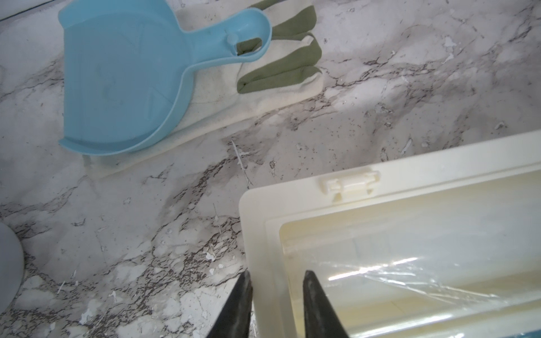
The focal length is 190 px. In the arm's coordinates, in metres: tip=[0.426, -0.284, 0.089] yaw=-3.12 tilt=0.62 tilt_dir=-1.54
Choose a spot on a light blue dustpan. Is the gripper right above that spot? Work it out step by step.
Light blue dustpan: at (122, 79)
Going straight down, the gripper lands at: (273, 279)
Offset right in the image ≈ -0.144 m
Offset up in the image ≈ 0.147 m
Image right, in the arm's axes = (cos(yaw), sin(yaw)) = (cos(-3.12), sin(-3.12)) = (-1.000, -0.022)
Image up, in the arm's axes = (-sin(yaw), cos(yaw)) = (0.022, -1.000)
Move = offset right * image right + offset up * image up = -0.144 * (-1.000, -0.022) + 0.147 * (0.022, -1.000) = (0.147, -0.144) m
Target = tip + move = (0.426, -0.284) + (0.147, -0.144) = (0.573, -0.428) m
Distance to move = sqrt(0.147^2 + (-0.144)^2) = 0.206 m
Lined up (within 0.02 m)? 0.206 >= 0.02, so no
